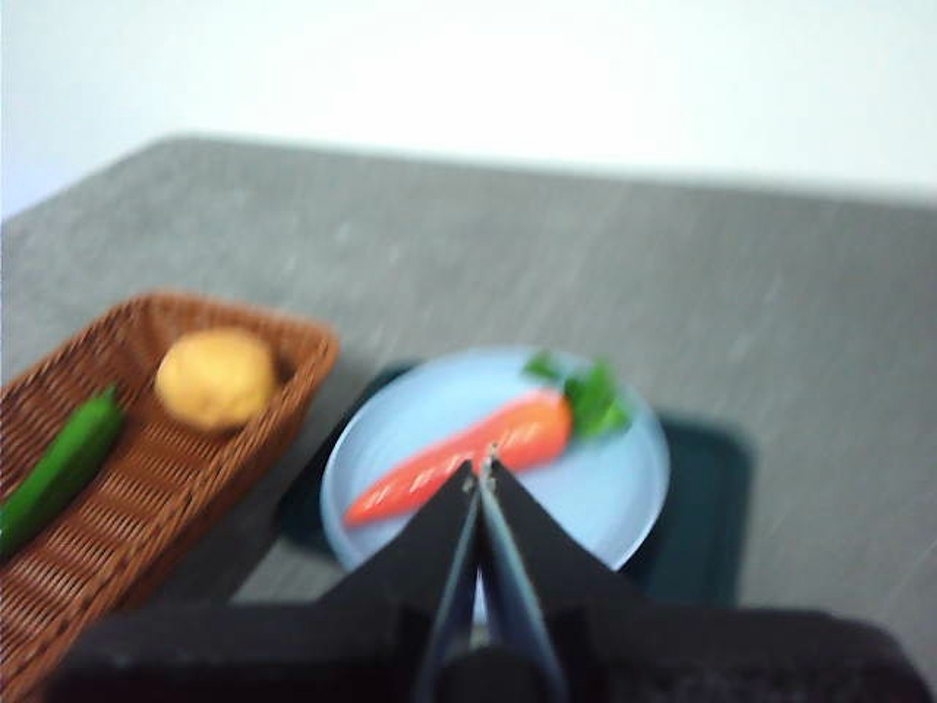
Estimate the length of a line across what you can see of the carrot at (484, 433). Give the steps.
Physical span ~ 16.0 cm
Edges: (372, 485), (612, 376)
Span in the image = sqrt((612 - 372)**2 + (485 - 376)**2) = 264 px
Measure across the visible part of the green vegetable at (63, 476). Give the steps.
Physical span ~ 2.8 cm
Edges: (42, 460), (80, 489)
Span in the image = sqrt((80 - 42)**2 + (489 - 460)**2) = 48 px
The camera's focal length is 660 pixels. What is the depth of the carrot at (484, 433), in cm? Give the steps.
Depth = focal length * physical span / span in the image = 660 * 16.0 / 264 = 40.0 cm
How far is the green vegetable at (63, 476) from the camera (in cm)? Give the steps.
Depth = focal length * physical span / span in the image = 660 * 2.8 / 48 = 38.5 cm
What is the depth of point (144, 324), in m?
0.492
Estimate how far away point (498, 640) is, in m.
0.107
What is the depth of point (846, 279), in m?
0.545
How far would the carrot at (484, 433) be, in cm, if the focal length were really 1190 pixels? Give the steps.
Depth = focal length * physical span / span in the image = 1190 * 16.0 / 264 = 72.1 cm
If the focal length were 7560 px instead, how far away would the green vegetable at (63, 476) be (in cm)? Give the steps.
Depth = focal length * physical span / span in the image = 7560 * 2.8 / 48 = 441.0 cm
